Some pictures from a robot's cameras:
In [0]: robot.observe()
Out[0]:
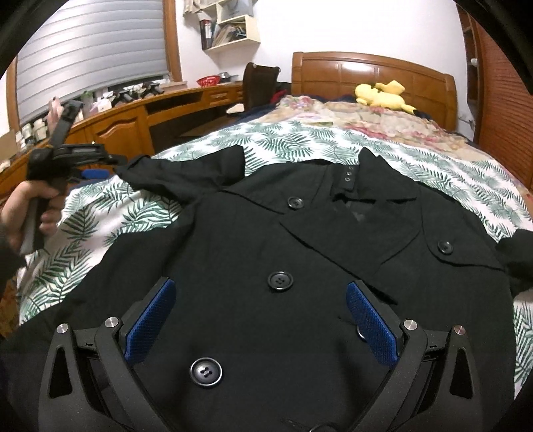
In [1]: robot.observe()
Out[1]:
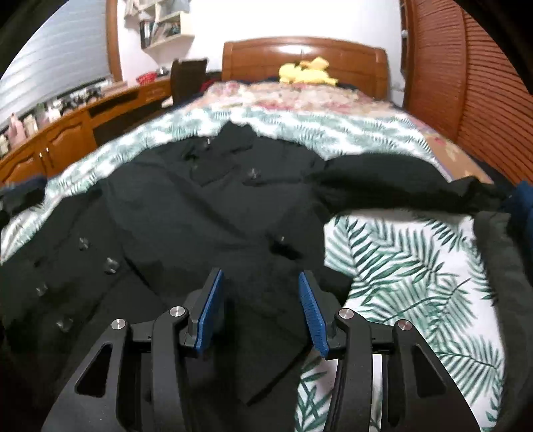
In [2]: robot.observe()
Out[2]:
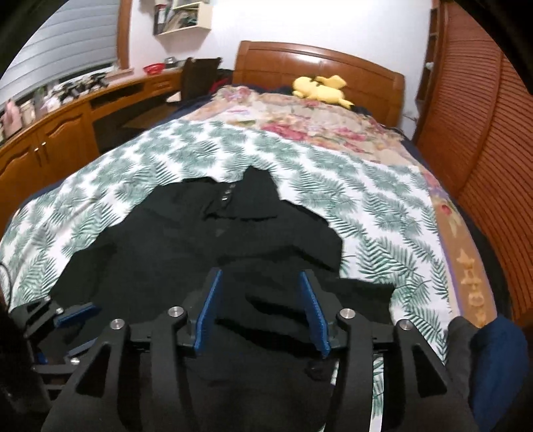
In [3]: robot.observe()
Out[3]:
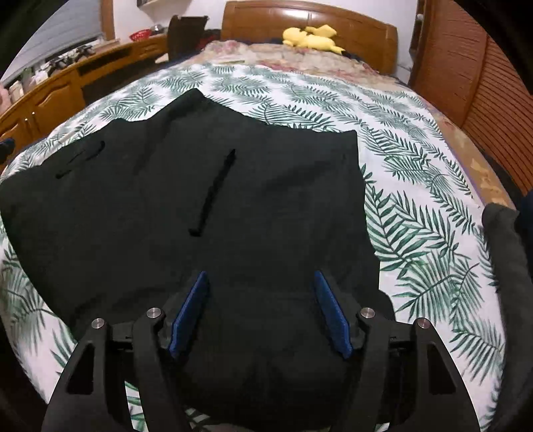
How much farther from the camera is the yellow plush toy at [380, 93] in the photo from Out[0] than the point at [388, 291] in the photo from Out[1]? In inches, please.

36.5

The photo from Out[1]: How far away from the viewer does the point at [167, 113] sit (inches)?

39.4

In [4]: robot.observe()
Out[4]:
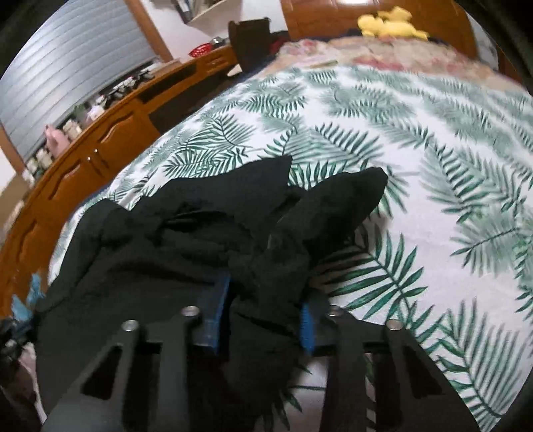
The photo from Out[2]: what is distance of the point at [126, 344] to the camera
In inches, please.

2.3

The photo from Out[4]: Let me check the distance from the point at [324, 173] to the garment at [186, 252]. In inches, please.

6.3

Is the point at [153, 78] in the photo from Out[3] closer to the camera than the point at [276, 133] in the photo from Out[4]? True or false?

False

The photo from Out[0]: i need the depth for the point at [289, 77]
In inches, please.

60.9

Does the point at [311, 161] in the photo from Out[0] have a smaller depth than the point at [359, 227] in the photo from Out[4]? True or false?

False

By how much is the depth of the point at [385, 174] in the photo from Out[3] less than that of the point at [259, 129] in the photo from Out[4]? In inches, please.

3.6

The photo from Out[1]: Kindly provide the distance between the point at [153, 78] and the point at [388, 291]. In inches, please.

88.0

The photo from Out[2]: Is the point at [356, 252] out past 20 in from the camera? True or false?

False

